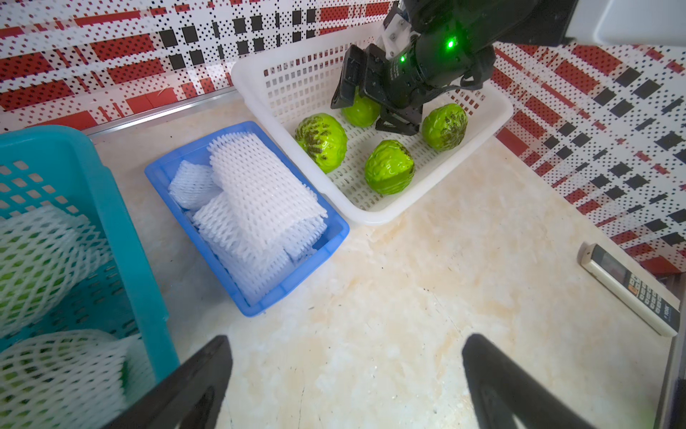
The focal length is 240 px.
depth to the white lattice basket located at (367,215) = 22.9 centimeters
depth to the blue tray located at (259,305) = 21.6 centimeters
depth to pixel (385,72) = 29.5 centimeters
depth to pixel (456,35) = 21.4 centimeters
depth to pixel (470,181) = 42.8 centimeters
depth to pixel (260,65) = 30.9 centimeters
